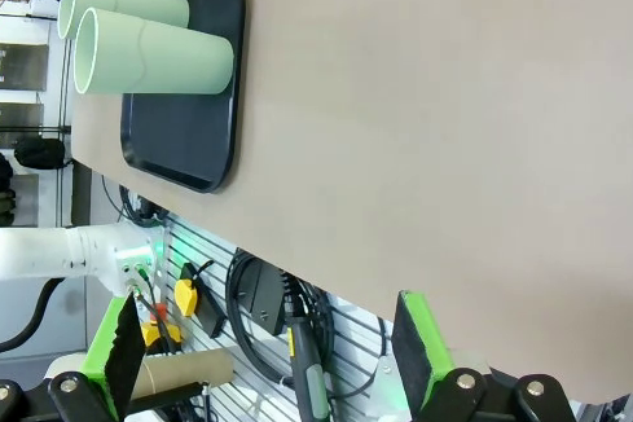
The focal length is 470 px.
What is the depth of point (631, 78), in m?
0.195
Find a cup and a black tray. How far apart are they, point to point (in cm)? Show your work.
Cup: at (126, 53), depth: about 42.1 cm
Black tray: at (177, 137), depth: about 61.5 cm
Gap across the image: about 6.7 cm
Depth gap = 61.5 - 42.1 = 19.4 cm
Straight-line distance = sqrt(gap across the image^2 + depth gap^2) = sqrt(6.7^2 + 19.4^2) = 20.5 cm
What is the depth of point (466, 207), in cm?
28.8
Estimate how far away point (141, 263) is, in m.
0.987
